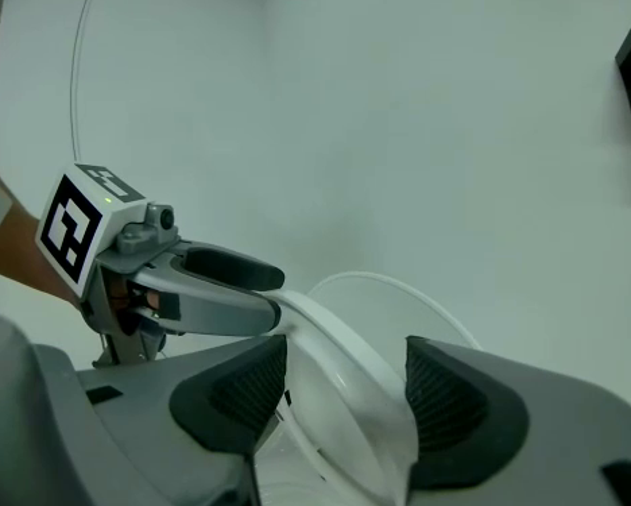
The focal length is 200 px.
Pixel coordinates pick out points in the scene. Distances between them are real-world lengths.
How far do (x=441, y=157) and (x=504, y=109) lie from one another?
0.507 feet

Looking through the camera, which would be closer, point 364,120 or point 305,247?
point 364,120

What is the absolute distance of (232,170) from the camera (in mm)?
719

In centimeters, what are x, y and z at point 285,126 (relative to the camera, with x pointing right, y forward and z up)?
(-13.6, 73.6, 50.9)

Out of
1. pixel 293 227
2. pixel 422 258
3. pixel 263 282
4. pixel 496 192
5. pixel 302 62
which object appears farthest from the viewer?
pixel 293 227

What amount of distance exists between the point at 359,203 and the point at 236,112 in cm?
62.4

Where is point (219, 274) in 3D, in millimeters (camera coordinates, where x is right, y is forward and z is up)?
(-98, 202, -23)

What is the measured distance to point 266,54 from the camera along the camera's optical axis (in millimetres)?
720

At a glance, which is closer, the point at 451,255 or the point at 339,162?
the point at 451,255

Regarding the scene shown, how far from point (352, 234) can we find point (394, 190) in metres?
0.197

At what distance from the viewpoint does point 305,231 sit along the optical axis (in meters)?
0.804

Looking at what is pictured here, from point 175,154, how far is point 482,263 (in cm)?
94.2

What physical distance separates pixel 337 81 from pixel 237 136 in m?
0.439

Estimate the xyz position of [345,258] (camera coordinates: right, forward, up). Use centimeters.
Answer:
(9.9, 66.6, -1.9)

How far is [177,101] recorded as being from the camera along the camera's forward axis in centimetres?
56.1

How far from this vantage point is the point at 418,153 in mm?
374

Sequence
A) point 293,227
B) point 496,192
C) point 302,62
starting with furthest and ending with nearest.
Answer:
point 293,227 → point 302,62 → point 496,192

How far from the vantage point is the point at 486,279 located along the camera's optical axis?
0.336 meters

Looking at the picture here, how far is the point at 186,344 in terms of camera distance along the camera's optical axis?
26.61 inches

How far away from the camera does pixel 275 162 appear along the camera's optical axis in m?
0.813

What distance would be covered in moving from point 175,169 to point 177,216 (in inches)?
6.37

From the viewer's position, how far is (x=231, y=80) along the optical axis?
2.126 feet

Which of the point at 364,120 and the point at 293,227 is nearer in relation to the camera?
the point at 364,120
